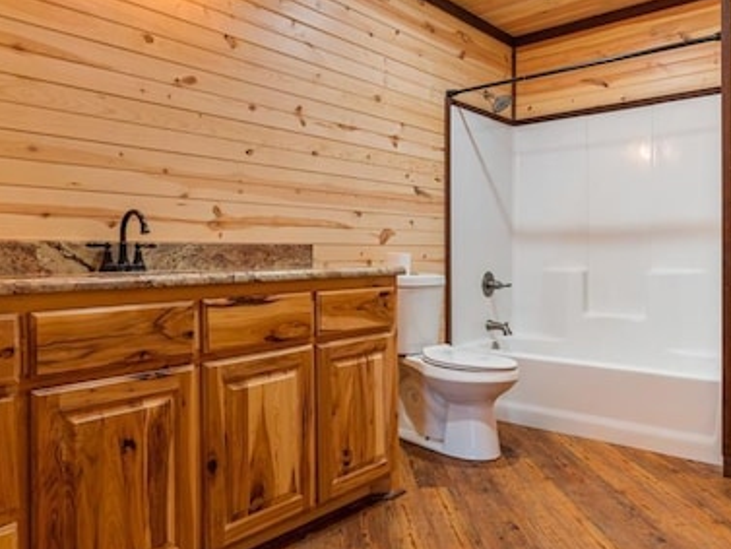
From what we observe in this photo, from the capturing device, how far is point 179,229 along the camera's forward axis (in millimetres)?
2165

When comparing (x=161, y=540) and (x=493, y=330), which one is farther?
(x=493, y=330)

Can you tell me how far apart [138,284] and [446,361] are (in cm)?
153

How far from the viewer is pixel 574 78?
3.65m

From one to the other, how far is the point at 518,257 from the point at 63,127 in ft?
9.43

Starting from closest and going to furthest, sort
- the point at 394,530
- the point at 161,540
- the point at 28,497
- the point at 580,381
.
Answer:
the point at 28,497 < the point at 161,540 < the point at 394,530 < the point at 580,381

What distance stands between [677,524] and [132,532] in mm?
1792

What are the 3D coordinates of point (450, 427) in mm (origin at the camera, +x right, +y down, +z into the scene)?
(405, 715, 2731)

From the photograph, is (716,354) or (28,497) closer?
(28,497)

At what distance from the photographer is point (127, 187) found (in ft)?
6.64

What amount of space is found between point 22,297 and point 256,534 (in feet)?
3.30

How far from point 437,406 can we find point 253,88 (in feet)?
5.51

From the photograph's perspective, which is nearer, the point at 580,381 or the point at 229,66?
the point at 229,66

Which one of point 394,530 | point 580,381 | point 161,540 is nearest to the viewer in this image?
point 161,540

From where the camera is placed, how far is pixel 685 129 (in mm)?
3219

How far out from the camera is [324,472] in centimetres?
201

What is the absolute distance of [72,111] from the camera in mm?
1893

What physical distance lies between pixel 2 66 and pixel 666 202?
325 cm

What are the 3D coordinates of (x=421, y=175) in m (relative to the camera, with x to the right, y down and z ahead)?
(0.32, -0.56, 3.22)

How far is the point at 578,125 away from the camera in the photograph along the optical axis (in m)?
3.63

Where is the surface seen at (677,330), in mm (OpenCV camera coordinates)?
(1800, 321, 3279)

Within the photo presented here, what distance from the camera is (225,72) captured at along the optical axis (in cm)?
230

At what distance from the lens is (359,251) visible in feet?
9.45
